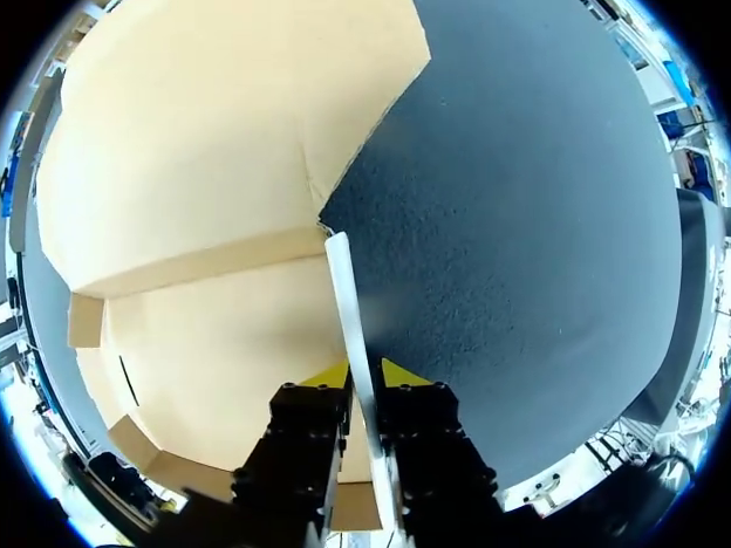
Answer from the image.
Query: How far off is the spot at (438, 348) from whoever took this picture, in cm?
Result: 11.1 cm
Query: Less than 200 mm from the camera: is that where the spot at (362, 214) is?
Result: Yes
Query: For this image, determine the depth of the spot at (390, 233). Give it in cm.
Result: 10.5 cm
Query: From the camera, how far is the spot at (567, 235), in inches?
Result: 4.1 in
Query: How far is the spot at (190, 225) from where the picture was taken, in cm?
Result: 10.4 cm
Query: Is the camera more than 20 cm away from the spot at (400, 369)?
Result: No
